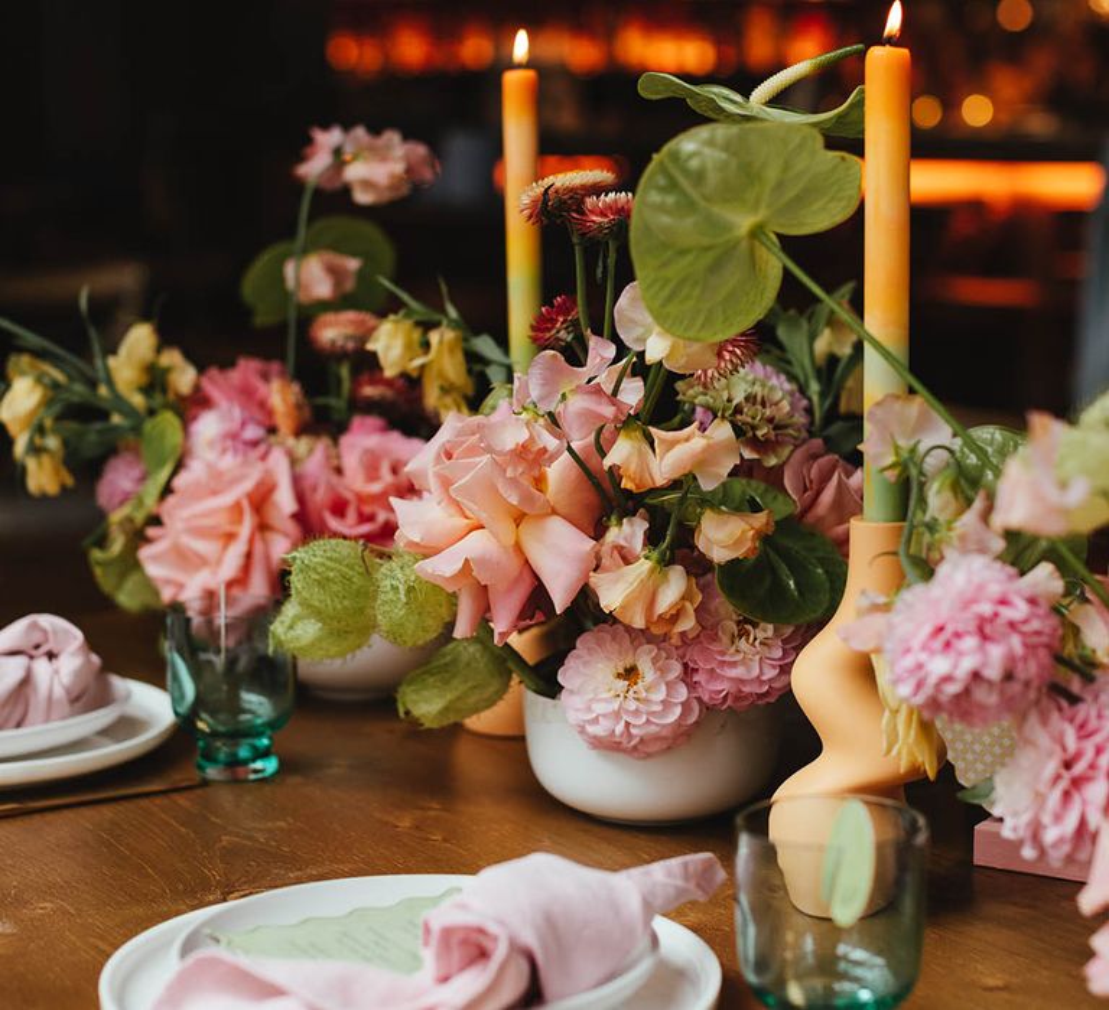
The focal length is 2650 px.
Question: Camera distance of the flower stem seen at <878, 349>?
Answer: Close to 1.25 m.

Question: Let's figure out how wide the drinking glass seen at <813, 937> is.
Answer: 0.08 m wide.

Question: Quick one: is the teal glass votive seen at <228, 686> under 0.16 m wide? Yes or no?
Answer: Yes

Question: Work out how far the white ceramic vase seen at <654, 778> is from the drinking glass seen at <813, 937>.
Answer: Somewhere around 0.30 m.

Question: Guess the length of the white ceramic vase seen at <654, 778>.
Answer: Somewhere around 0.13 m.

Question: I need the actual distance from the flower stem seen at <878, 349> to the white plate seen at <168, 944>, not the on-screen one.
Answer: About 0.44 m, straight-line.

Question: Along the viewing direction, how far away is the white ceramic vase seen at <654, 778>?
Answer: 1.45 m.

